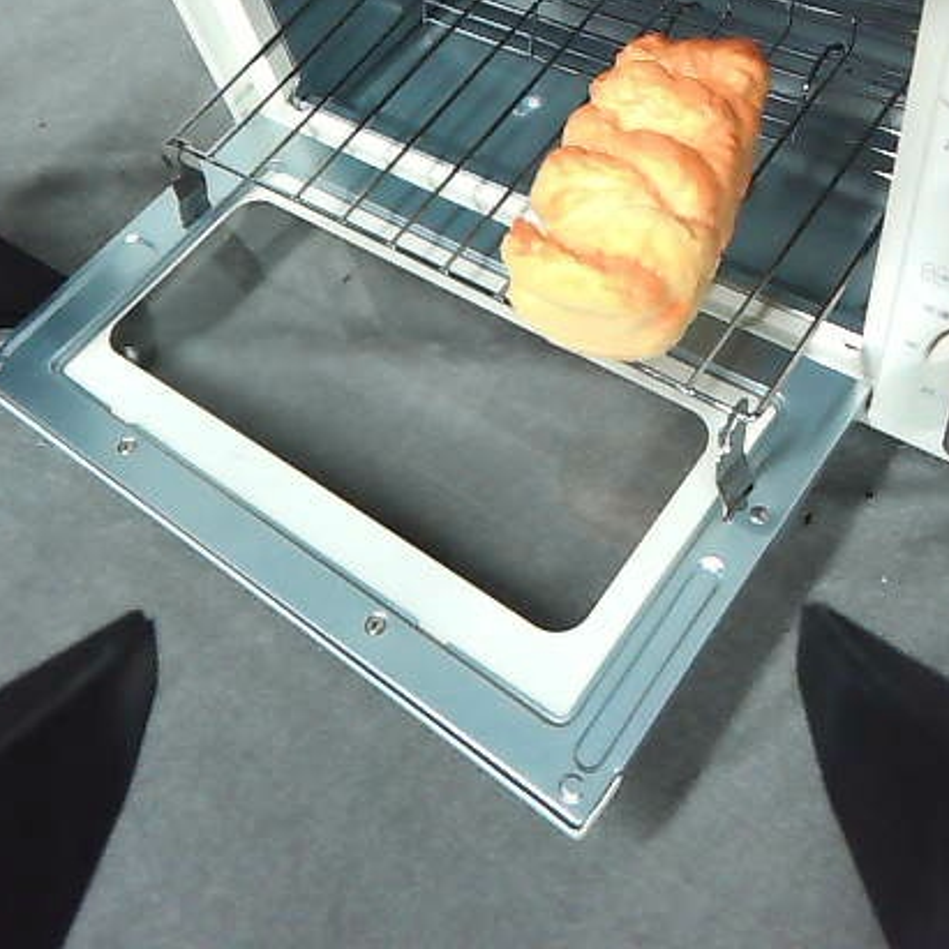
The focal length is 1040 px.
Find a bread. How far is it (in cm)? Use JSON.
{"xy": [624, 234], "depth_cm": 28.2}
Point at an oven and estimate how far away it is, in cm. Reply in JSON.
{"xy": [516, 527], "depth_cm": 37.9}
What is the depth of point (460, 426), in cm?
40.7
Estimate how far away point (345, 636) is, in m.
0.324
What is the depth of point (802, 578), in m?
0.349
